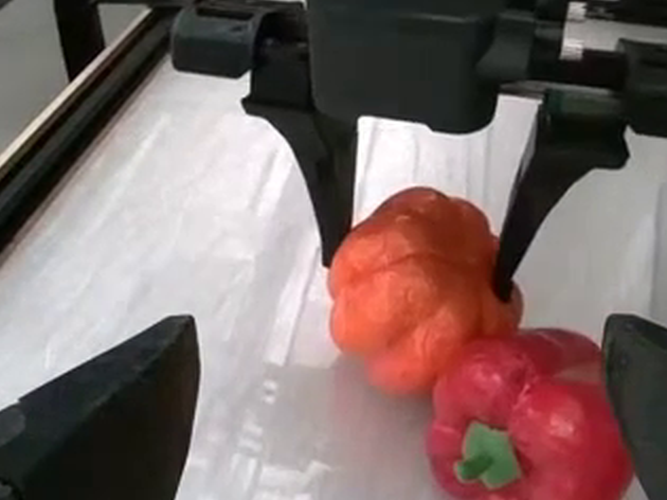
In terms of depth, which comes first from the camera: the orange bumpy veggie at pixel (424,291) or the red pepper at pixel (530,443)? red pepper
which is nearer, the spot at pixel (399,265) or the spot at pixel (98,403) spot at pixel (98,403)
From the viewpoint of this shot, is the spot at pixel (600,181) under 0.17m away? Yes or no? no
